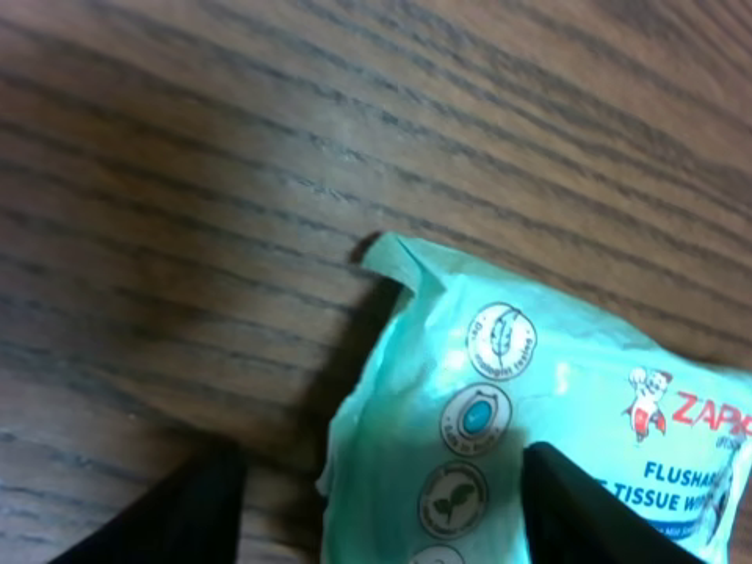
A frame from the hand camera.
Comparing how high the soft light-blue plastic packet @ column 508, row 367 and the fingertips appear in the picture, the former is higher.
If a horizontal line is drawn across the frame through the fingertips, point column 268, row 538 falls below it.
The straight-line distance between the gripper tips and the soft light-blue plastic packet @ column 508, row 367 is 0.028 meters.
